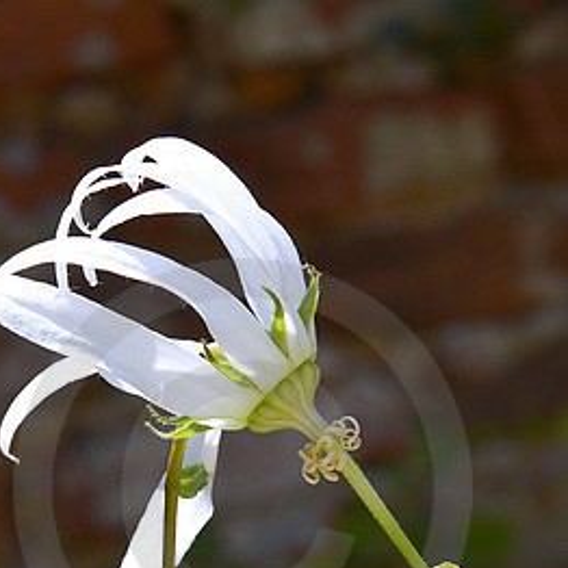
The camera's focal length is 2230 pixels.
- Tell me how far into the scene the small green leaf at pixel x=311, y=298 sits, measured from the camera. No need to be exact.
- 34 cm
